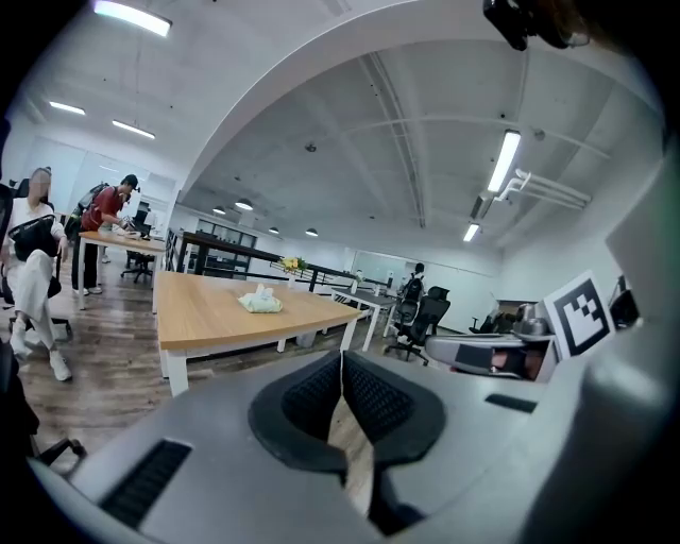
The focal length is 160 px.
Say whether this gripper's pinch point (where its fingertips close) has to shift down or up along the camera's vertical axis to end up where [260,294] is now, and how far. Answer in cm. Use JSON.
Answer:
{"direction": "down", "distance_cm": 4.8}

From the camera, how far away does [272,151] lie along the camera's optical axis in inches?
126.12

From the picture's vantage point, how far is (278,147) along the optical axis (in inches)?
119.74

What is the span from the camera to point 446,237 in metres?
4.950

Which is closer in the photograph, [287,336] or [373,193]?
[287,336]

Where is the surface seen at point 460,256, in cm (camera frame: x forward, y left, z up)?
(472.9, -412.8, 52.2)

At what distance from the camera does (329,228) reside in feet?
20.379

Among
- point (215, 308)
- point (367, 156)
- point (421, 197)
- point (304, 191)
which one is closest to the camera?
point (215, 308)

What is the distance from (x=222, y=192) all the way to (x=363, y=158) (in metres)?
5.913

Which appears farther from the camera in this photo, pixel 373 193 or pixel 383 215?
pixel 383 215

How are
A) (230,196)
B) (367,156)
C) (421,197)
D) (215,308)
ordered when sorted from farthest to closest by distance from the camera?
(230,196) > (421,197) > (367,156) > (215,308)

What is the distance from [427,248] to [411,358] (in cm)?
409.0

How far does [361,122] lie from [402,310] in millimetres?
3202

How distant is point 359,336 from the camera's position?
277.1 cm

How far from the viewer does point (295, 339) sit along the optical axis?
194.4cm

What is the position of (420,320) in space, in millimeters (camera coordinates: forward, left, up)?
(2089, -1140, -688)

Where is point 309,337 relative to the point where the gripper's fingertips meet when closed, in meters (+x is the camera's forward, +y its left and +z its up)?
(1.770, 0.375, -0.754)

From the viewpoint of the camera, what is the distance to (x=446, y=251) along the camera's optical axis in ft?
16.225

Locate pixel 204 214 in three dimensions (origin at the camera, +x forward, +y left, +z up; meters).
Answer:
(4.954, 5.223, 2.241)

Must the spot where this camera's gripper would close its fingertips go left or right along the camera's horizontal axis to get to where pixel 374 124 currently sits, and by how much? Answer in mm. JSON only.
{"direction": "right", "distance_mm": 573}

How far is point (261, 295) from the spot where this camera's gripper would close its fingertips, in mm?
658

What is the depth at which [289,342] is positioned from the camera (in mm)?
1865

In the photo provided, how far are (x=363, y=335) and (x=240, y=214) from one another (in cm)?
650.8

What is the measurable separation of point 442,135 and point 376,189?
2397 mm

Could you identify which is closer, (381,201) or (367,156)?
(367,156)

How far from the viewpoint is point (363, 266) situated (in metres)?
5.908

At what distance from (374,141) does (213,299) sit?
11.267ft
